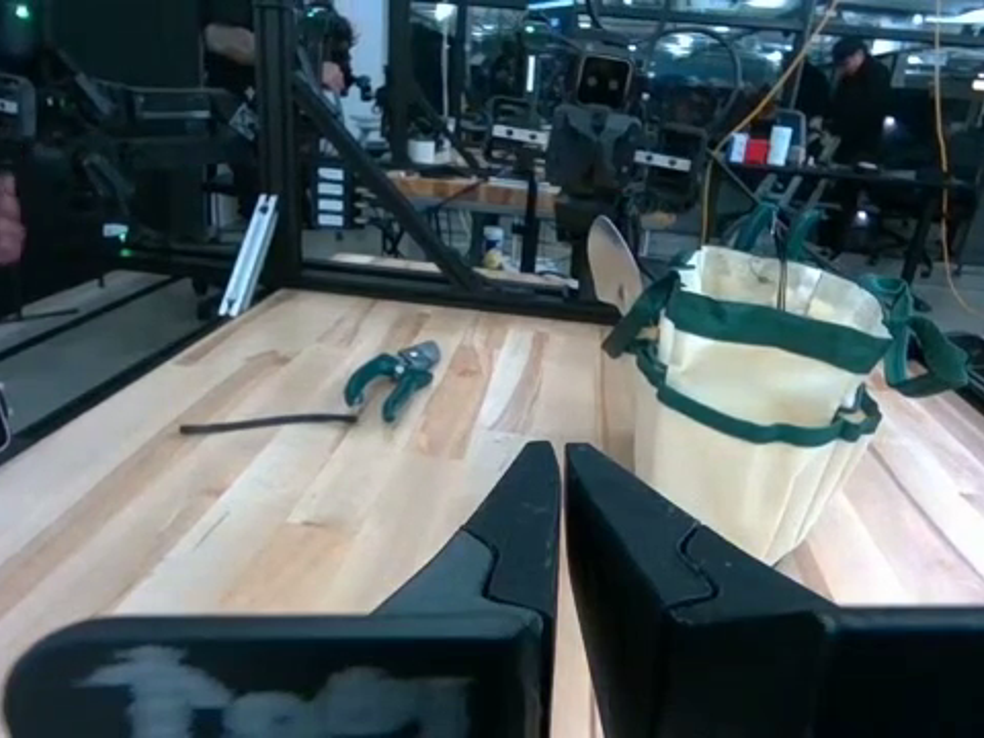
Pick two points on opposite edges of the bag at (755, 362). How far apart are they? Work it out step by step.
Actual span: about 13.4 cm
Endpoints: (670, 275), (855, 464)
Span in pixels = sqrt((855 - 670)^2 + (464 - 275)^2) = 264 px
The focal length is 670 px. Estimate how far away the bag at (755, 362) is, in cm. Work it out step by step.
Distance = focal length * actual span / span in pixels = 670 * 13.4 / 264 = 34.0 cm
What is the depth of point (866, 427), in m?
0.330
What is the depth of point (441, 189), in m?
1.732
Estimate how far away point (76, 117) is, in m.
0.733
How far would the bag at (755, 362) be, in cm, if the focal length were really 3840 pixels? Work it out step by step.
Distance = focal length * actual span / span in pixels = 3840 * 13.4 / 264 = 194.9 cm
